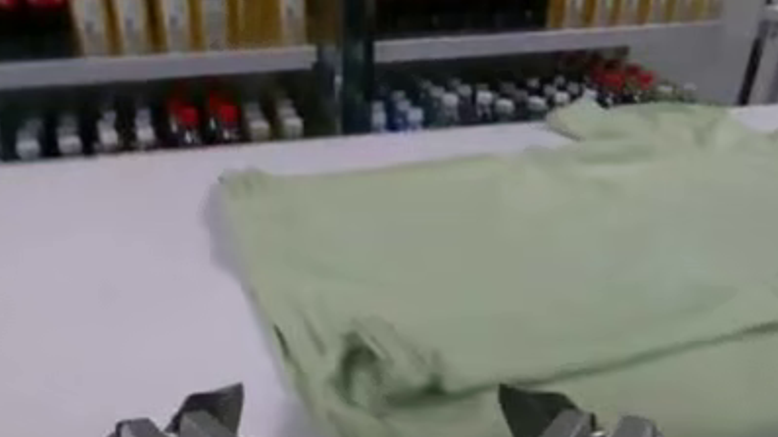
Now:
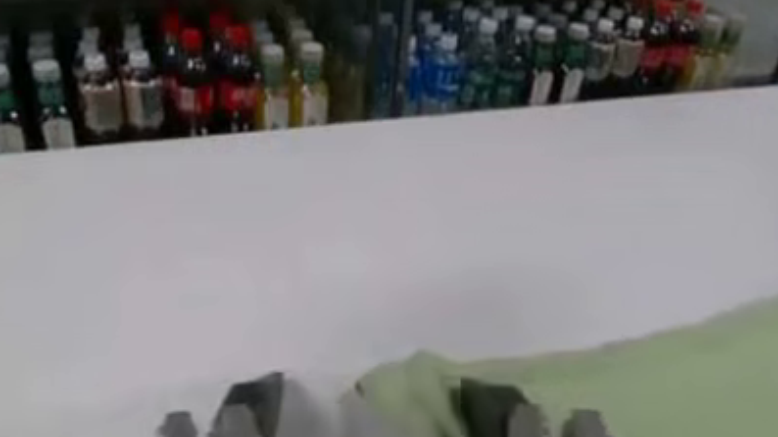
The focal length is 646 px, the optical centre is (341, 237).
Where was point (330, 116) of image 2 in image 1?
hidden
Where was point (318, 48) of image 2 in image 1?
[298, 122]
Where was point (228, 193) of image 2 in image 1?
[135, 185]
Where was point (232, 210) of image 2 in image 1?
[134, 193]
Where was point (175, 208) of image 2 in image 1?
[97, 193]
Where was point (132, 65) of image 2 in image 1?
[139, 139]
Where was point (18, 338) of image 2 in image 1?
out of view
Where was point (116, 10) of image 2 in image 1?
[133, 99]
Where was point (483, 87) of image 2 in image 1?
hidden
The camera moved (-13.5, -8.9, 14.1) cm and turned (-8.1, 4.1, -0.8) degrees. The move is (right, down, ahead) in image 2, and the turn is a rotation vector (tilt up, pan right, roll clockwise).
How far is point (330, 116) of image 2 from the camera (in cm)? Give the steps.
In image 1: hidden, so can't triangulate
Estimated depth ~ 121.5 cm
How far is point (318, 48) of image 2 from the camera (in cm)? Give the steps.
In image 1: (298, 122)
Lens distortion: small
Corrected for the turn = (298, 122) rotated by (8.1, -4.1, 0.8) degrees = (251, 22)
Parallax in x = 251 - 318 = -67 px
Pixels from centre = 251 - 341 = -90 px
Depth = (focal length * move right - pixels from centre * move ahead) / parallax = (646 * (-13.5) - (-90) * 14.1) / (-67) = (-8721 - (-1269)) / (-67) = -7452 / (-67) = 111.2 cm
